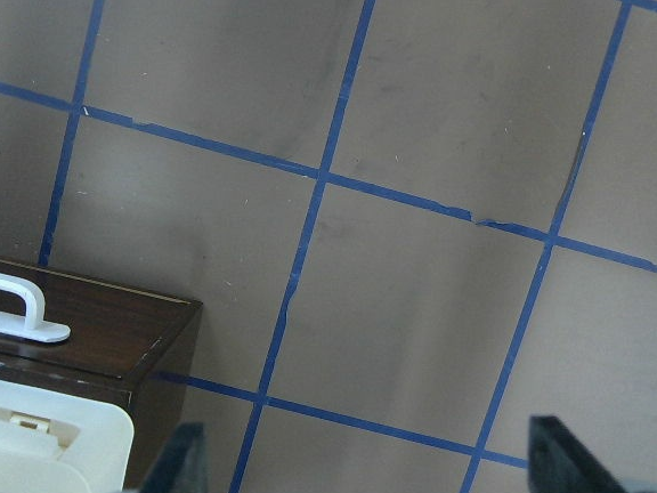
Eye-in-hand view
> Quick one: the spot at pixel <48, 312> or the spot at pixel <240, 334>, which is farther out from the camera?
The spot at pixel <240, 334>.
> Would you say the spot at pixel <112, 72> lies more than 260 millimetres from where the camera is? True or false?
True.
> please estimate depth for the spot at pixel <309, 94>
506 millimetres.
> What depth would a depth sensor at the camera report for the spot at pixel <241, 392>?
551 millimetres.
